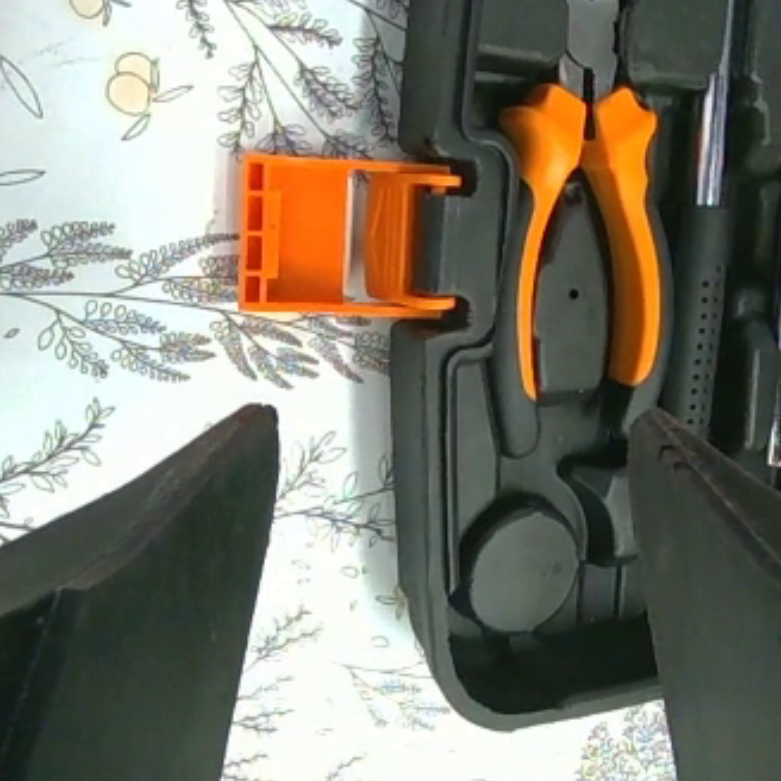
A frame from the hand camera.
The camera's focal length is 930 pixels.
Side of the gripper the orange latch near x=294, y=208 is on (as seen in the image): left
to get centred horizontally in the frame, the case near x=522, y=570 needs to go left.
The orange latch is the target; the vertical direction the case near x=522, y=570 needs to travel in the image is up.
